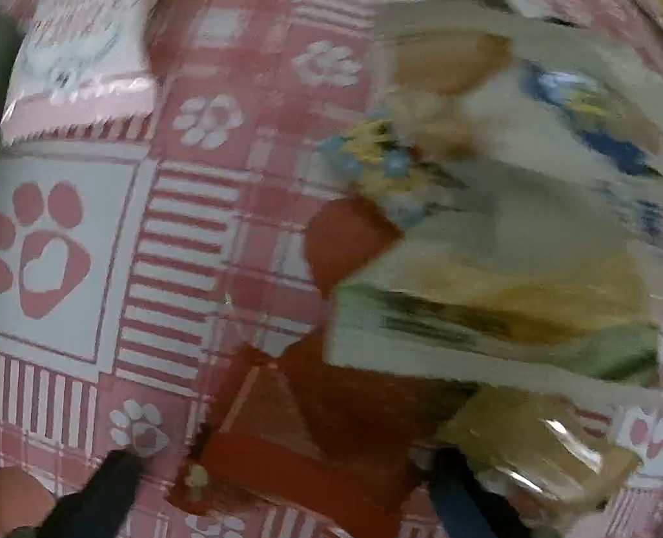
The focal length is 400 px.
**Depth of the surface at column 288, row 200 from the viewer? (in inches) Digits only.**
4.0

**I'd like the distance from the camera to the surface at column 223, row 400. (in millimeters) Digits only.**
96

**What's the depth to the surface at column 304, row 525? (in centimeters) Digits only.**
9.6

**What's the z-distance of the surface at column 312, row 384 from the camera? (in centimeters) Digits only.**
9.8

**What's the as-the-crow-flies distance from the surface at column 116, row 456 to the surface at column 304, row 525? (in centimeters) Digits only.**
5.7

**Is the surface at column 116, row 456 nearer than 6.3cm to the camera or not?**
No.

